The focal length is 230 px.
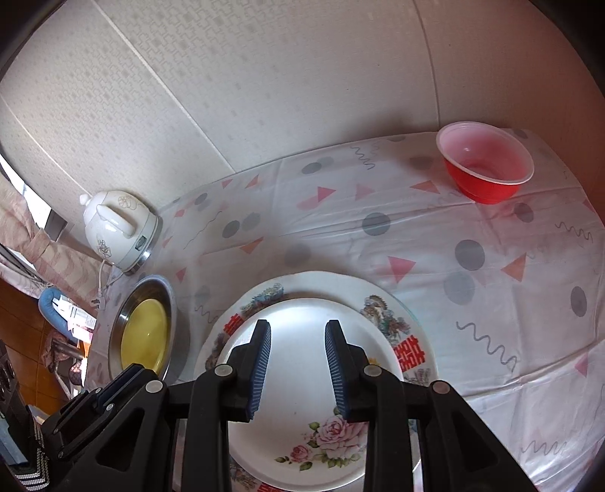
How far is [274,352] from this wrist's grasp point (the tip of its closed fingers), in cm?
7.7

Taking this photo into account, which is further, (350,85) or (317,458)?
(350,85)

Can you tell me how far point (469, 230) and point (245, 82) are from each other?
0.35m

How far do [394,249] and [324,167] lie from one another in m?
0.17

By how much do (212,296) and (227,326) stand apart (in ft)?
0.28

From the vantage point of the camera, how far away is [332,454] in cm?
12.8

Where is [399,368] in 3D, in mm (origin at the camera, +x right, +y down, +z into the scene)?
(65, 66, 127)

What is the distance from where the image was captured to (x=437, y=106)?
0.27 meters

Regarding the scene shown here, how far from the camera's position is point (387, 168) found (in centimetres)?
26.4

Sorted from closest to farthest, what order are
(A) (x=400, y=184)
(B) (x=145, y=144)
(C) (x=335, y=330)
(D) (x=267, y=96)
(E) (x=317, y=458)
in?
(C) (x=335, y=330), (E) (x=317, y=458), (A) (x=400, y=184), (D) (x=267, y=96), (B) (x=145, y=144)

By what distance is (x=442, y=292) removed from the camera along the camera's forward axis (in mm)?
169

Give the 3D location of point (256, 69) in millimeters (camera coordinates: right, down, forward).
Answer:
(-59, -281, 243)

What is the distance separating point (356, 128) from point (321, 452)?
42.2cm

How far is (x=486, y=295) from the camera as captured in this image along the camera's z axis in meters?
0.15

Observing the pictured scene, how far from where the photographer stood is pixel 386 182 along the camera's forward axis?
25.4 centimetres

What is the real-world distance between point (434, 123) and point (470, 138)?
0.14m

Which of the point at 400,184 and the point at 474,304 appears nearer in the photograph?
the point at 474,304

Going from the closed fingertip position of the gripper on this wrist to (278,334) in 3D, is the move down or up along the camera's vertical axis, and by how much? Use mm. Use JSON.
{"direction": "down", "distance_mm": 23}

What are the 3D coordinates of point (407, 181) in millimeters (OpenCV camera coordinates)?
(129, -98, 242)

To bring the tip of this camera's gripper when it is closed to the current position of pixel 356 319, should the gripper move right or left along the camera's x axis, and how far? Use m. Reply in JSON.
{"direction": "right", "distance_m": 0.040}

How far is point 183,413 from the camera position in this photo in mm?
63

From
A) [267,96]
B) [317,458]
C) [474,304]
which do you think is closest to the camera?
[317,458]

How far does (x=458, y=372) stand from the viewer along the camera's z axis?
0.13 metres

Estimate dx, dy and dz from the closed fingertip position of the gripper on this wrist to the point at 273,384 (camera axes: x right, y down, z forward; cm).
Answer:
(-2.2, 6.6, 4.9)

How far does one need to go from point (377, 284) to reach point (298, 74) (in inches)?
12.00

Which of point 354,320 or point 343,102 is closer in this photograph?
point 354,320

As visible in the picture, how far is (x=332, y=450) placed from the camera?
130mm
